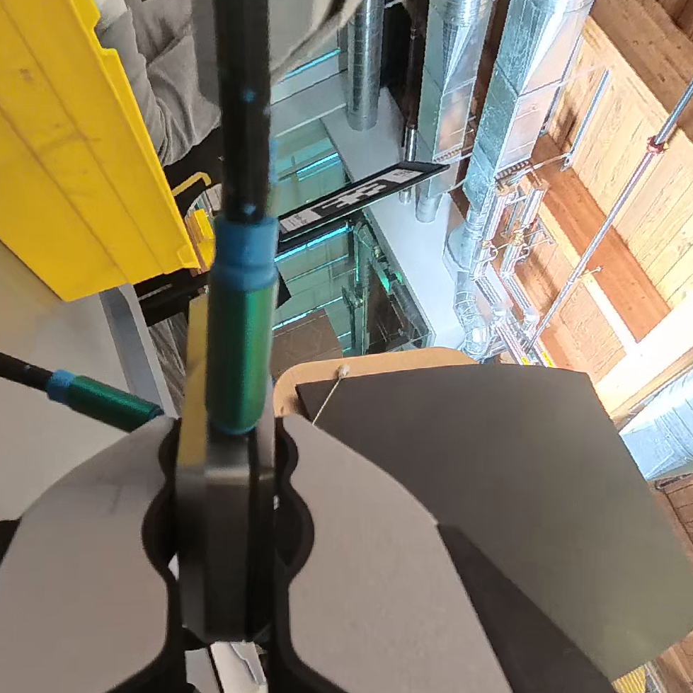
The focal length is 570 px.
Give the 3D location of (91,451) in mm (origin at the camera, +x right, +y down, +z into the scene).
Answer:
(-158, 65, 324)

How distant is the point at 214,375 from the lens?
91 mm

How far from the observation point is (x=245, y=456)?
0.304 ft

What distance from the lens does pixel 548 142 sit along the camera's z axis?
5.150 m

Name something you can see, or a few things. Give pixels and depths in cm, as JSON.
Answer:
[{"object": "switch", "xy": [215, 537], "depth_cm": 8.9}]

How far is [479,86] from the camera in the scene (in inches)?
206.18

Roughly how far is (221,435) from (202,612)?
0.033 metres

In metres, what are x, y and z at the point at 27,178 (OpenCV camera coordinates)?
(-0.170, -0.086, 0.298)

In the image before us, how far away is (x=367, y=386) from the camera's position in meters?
0.498

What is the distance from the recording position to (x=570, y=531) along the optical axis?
53.3cm

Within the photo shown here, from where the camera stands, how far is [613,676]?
17.48 inches

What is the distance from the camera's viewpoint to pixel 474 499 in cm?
48.5
